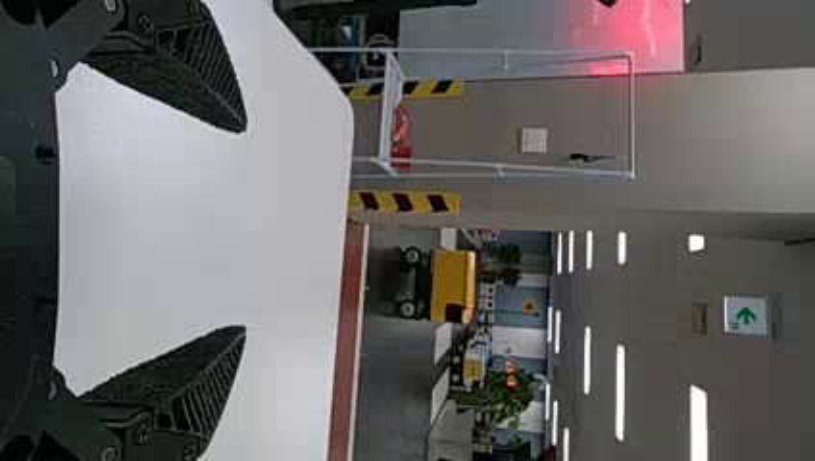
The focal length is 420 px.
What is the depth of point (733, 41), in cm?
330.5
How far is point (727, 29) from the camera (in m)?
3.395
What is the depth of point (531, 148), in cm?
211.3
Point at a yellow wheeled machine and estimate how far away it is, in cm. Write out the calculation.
Position in the image: (439, 296)
Opposite edges: (434, 321), (438, 250)
Apparent span = sqrt((438 - 434)^2 + (321 - 250)^2) = 71 px
Actual span: about 71.2 cm
Distance = focal length * actual span / apparent span = 420 * 71.2 / 71 = 421.2 cm
